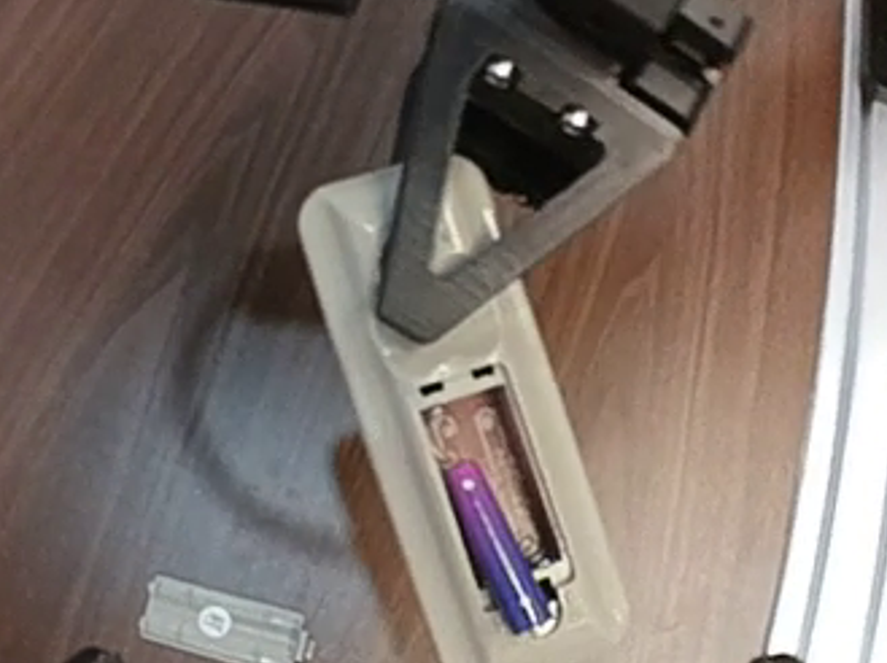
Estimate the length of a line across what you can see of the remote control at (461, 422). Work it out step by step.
Real span ≈ 4.7 cm
Opposite edges: (371, 453), (555, 391)
Span in pixels = √((555 - 371)² + (453 - 391)²) = 194 px
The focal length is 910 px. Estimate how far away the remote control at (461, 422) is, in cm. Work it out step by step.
Depth = focal length × real span / span in pixels = 910 × 4.7 / 194 = 22.0 cm
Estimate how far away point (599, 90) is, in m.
0.210
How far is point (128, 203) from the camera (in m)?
0.378
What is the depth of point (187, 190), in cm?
38.4
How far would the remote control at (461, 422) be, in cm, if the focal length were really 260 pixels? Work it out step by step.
Depth = focal length × real span / span in pixels = 260 × 4.7 / 194 = 6.3 cm
